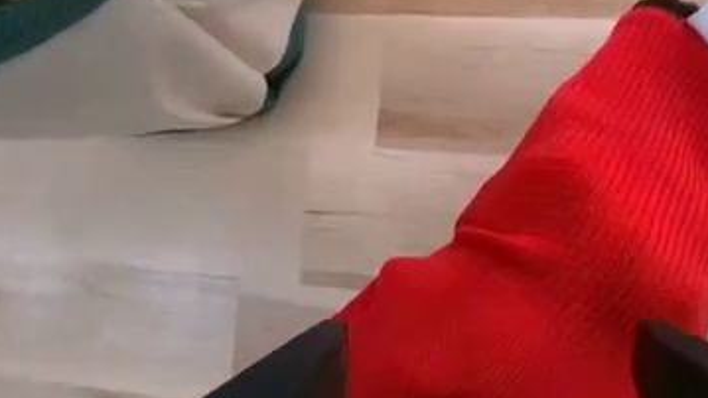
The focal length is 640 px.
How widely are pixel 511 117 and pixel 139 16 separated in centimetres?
11.1

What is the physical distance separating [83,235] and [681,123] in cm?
19.9

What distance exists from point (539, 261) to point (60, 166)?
7.16 inches

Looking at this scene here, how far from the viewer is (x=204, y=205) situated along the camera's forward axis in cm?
22.6

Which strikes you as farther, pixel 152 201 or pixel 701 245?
pixel 152 201

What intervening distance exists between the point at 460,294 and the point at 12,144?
18.7cm

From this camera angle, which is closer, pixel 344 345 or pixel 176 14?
pixel 344 345

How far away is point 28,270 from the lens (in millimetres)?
245

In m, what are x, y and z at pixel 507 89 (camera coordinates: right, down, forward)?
(0.048, -0.034, 0.197)

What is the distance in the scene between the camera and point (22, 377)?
24.4 centimetres

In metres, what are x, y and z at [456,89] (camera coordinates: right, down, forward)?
(0.033, -0.035, 0.202)

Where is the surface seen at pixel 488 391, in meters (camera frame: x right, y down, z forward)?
(0.028, 0.040, 0.129)

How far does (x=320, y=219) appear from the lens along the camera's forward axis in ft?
0.700

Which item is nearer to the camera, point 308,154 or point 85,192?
point 308,154

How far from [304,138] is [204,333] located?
2.95 inches

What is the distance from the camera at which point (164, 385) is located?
0.227 meters

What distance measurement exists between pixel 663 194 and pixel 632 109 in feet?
0.067

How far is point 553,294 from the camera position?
131 millimetres

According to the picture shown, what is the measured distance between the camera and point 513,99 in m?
0.196

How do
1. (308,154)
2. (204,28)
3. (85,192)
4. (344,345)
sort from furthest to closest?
1. (85,192)
2. (308,154)
3. (204,28)
4. (344,345)

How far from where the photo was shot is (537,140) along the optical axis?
0.470ft

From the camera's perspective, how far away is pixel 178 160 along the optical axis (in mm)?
230

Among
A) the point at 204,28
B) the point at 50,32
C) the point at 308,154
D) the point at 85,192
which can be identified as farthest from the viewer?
the point at 85,192
